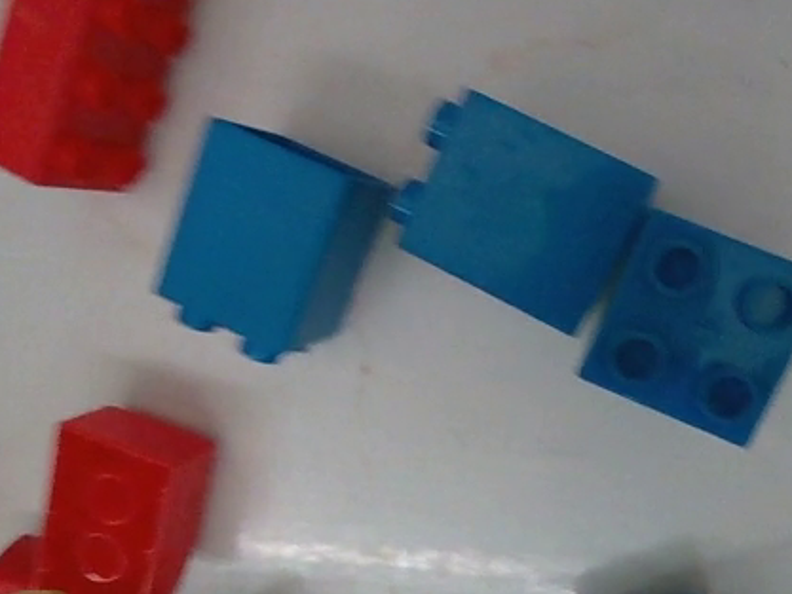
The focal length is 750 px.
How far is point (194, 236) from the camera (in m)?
0.15
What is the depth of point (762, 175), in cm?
15.2
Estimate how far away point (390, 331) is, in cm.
17.7
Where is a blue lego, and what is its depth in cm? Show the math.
Location: (521, 204)
Opposite edges: (478, 289), (557, 132)
Size in pixels = sqrt((557 - 478)^2 + (289 - 132)^2) = 176 px
Actual size: about 3.1 cm
Depth = focal length * actual size / size in pixels = 750 * 3.1 / 176 = 13.2 cm
